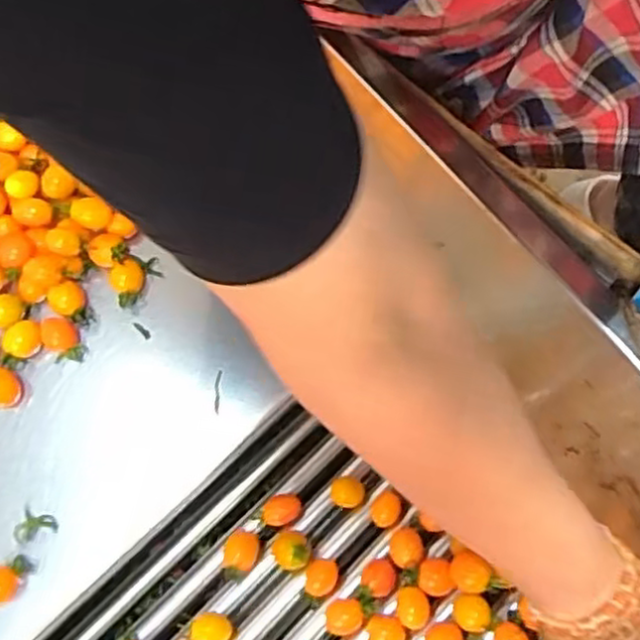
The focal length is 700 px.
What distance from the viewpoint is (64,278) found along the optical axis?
22.12 inches

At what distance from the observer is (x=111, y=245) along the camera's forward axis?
1.882 feet

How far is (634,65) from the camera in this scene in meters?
0.389

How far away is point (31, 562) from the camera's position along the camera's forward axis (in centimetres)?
53.5

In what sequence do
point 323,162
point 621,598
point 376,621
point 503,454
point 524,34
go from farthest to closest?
point 376,621 > point 524,34 > point 621,598 > point 503,454 > point 323,162

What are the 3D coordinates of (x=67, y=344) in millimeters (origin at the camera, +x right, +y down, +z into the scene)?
(-190, 18, 566)

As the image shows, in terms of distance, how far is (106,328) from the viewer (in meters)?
0.584

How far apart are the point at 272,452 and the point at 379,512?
0.387 feet

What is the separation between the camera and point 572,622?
1.111 ft

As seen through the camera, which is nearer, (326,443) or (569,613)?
(569,613)

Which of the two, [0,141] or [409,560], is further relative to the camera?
[0,141]

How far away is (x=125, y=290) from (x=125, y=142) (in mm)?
408

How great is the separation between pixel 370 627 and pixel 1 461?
0.298 m

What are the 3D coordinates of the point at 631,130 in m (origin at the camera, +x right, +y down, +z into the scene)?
(0.202, -0.123, 0.429)

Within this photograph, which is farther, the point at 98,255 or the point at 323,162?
the point at 98,255

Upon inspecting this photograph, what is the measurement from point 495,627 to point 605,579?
6.45 inches

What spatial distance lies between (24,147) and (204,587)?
375mm

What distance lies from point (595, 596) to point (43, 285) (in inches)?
17.50

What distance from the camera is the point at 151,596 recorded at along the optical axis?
0.585 meters

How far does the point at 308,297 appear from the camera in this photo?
214 mm

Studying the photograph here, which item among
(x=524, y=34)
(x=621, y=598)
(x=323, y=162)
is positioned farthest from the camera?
(x=524, y=34)

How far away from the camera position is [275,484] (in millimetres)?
597

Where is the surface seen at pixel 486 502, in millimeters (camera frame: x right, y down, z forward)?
(67, 72, 277)
